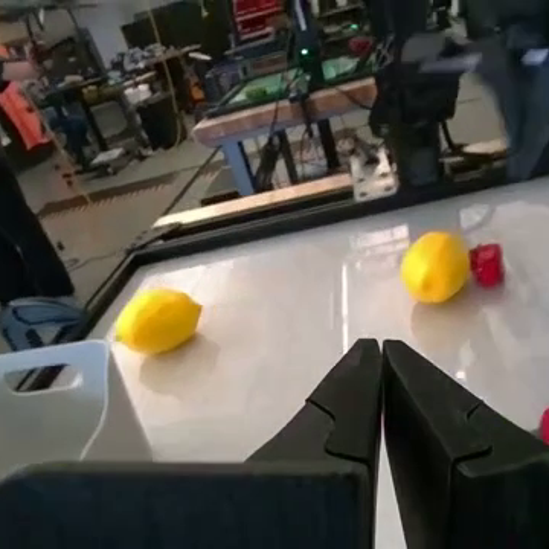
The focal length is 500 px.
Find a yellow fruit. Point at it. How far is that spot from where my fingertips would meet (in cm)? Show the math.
Where the fingertips would meet: at (384, 365), depth ~ 11.0 cm
Yellow fruit: at (435, 269), depth ~ 36.4 cm
Ahead = object depth - fingertip depth = 36.4 - 11.0 = 25.4 cm
Right of the fingertips ~ 6.1 cm
Down from the fingertips ~ -2.6 cm
Straight-line distance = sqrt(ahead**2 + right**2 + down**2) = sqrt(25.4**2 + 6.1**2 + (-2.6)**2) = 26.3 cm
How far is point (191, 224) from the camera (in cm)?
65.0
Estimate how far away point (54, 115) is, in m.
4.461
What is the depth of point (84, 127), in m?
4.563
